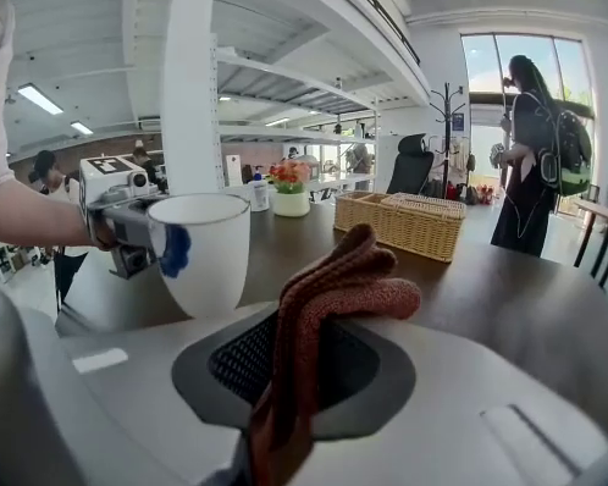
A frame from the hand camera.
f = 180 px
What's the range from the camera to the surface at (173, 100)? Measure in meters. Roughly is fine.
0.58
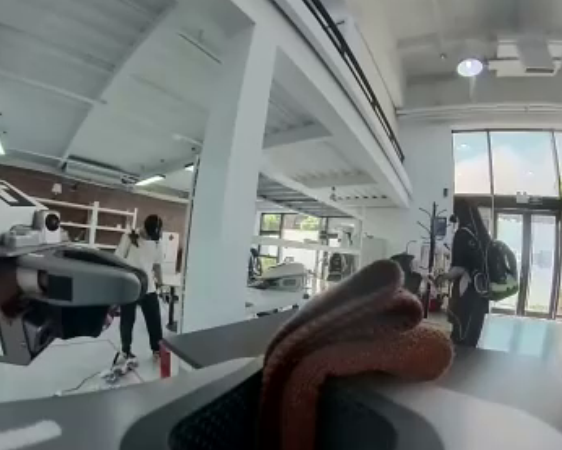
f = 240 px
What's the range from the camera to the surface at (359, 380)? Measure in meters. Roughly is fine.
0.07
